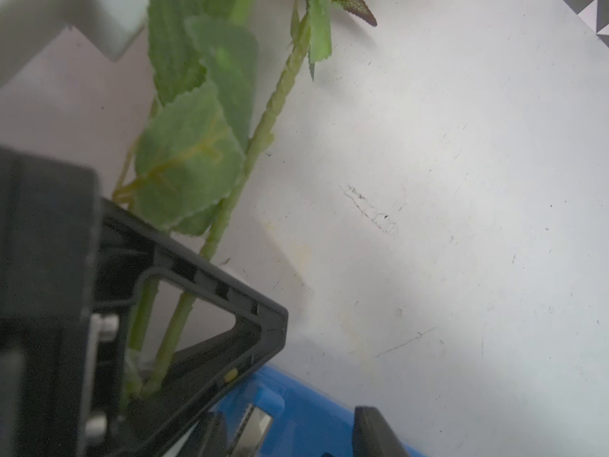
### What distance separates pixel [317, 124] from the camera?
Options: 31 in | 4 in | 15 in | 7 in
7 in

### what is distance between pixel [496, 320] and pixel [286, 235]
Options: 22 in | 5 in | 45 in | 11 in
5 in

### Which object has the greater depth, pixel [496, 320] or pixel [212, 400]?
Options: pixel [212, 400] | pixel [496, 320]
pixel [496, 320]

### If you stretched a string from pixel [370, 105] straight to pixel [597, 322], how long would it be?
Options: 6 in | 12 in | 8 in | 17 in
8 in

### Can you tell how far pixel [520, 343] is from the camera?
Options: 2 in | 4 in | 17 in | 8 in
8 in

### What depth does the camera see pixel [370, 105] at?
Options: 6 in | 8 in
8 in

